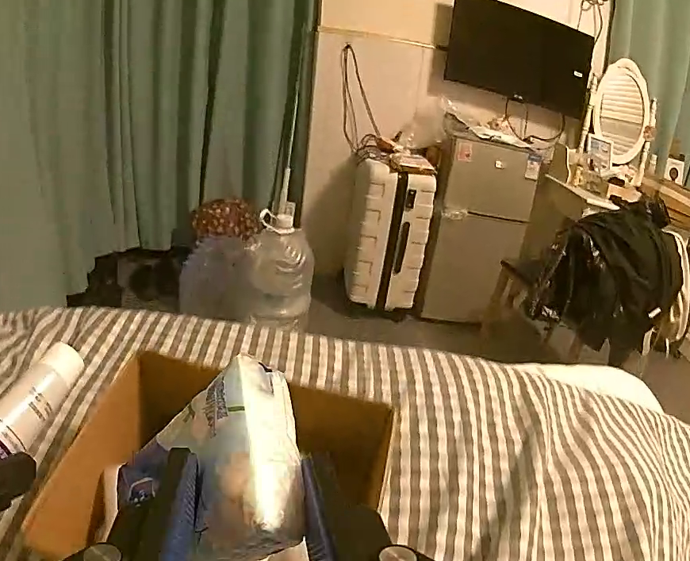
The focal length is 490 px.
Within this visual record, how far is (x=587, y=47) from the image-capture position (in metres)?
1.962

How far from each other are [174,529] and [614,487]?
45.8 centimetres

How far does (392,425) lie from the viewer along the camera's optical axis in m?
0.345

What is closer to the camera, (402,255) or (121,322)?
(121,322)

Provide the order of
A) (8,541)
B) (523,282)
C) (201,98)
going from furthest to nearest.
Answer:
(201,98) → (523,282) → (8,541)

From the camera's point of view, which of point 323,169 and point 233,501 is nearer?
point 233,501

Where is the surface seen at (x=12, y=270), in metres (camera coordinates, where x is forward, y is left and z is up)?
(1.242, 1.002, 0.055)

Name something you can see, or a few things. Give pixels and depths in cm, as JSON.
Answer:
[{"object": "tissue pack", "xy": [250, 448], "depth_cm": 11.2}]

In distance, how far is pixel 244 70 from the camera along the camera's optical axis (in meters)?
2.099

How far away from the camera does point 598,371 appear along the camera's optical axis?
782 mm

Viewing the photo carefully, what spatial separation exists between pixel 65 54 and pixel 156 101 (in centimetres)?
58.4

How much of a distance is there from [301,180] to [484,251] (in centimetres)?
87.8

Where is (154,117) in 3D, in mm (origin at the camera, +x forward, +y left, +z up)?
(2043, 841, 776)

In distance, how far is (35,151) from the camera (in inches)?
51.70

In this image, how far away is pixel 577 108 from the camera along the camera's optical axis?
2.090m

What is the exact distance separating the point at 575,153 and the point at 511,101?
37.4 centimetres

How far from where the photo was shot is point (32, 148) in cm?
129.7

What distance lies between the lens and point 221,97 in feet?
6.894
